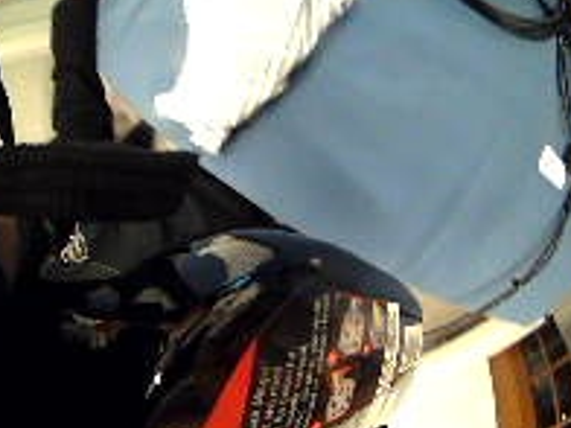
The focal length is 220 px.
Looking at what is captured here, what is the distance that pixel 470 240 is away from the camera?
0.195 metres

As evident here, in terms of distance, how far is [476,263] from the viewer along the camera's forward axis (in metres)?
0.202

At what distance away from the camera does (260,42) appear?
0.151 meters

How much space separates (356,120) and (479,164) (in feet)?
0.411

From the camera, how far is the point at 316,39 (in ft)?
0.506

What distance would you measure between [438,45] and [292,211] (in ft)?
0.749

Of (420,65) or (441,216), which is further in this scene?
(441,216)

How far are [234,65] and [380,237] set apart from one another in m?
0.232

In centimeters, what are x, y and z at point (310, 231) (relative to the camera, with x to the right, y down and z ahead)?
(3.1, 2.2, 27.3)

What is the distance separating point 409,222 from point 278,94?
0.191 meters

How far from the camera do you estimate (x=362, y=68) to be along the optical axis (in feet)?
0.538

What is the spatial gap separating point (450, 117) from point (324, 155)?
0.125m

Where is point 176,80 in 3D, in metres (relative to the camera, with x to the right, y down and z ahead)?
(-0.140, -0.173, 0.238)

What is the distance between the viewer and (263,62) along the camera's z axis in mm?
163

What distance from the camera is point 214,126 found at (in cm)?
22.1

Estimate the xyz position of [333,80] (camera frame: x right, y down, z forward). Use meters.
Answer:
(0.043, -0.122, 0.179)

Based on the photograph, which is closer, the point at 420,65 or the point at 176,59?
the point at 420,65

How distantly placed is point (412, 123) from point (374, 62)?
0.207 ft

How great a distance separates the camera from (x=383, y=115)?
0.178 metres

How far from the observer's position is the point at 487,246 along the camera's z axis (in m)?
0.188
